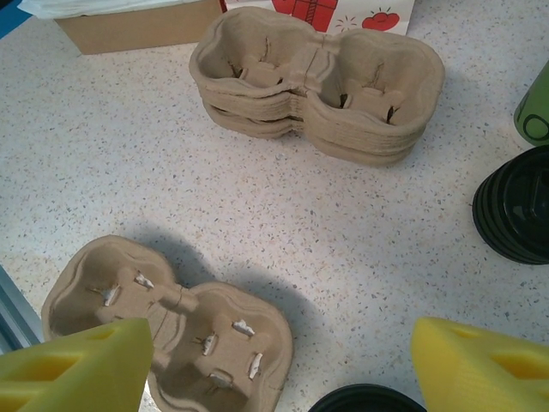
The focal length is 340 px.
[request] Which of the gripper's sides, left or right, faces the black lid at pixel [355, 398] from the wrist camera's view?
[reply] right
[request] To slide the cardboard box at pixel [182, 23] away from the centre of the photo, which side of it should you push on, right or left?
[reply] right
